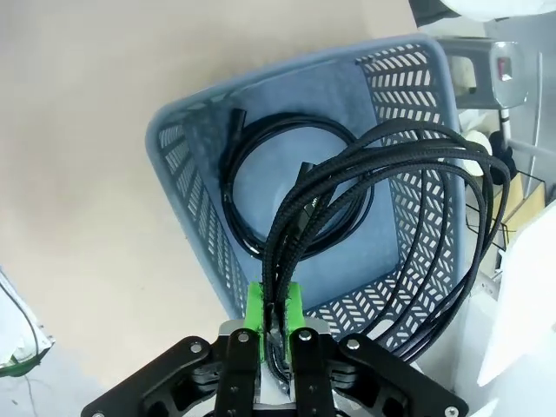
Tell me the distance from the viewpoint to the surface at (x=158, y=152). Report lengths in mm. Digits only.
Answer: 177
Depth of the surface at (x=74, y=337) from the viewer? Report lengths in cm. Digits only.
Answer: 34.8
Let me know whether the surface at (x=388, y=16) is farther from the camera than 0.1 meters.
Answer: yes
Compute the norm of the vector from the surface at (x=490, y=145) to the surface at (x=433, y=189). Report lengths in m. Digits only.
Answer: 1.480
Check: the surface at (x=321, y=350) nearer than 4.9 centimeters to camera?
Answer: no
